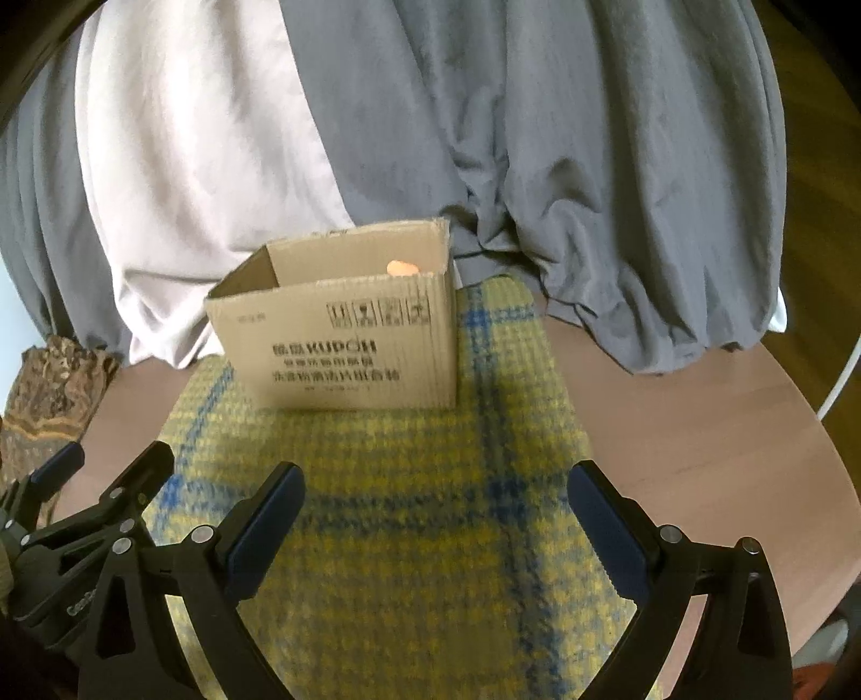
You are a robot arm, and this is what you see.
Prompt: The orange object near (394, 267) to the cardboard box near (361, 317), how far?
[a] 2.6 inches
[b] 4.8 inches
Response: b

